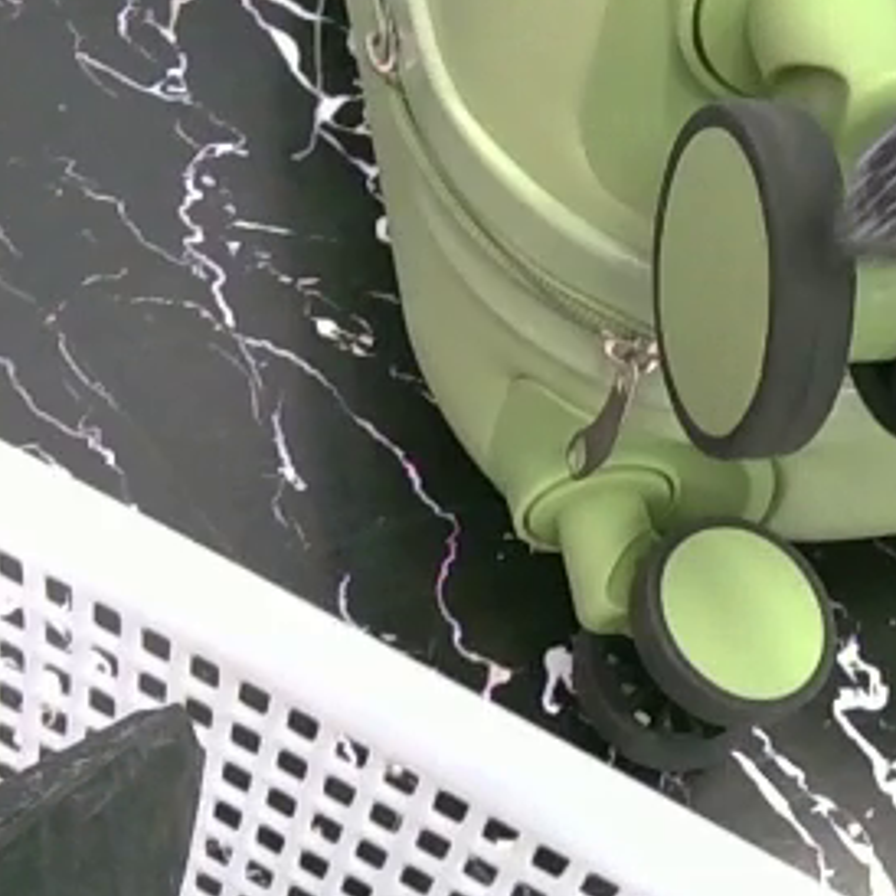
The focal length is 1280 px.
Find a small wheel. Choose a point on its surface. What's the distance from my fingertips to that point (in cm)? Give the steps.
Where the fingertips would meet: at (573, 759), depth ~ 14.9 cm
Small wheel: at (727, 606), depth ~ 31.6 cm
Forward = object depth - fingertip depth = 31.6 - 14.9 = 16.7 cm
Right of the fingertips ~ 3.6 cm
Down from the fingertips ~ -1.6 cm
Total distance = sqrt(forward**2 + right**2 + down**2) = sqrt(16.7**2 + 3.6**2 + (-1.6)**2) = 17.2 cm
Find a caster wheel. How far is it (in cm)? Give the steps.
Pixel: (750, 263)
Opposite edges: (755, 103), (755, 456)
Size in the image = 456 - 103 = 353 px
Real size ~ 5.0 cm
Distance = focal length * real size / size in the image = 1280 * 5.0 / 353 = 18.1 cm
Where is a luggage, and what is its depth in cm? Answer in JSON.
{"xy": [727, 73], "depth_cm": 20.9}
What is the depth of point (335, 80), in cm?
44.8
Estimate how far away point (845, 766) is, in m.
0.361
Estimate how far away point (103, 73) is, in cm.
42.5
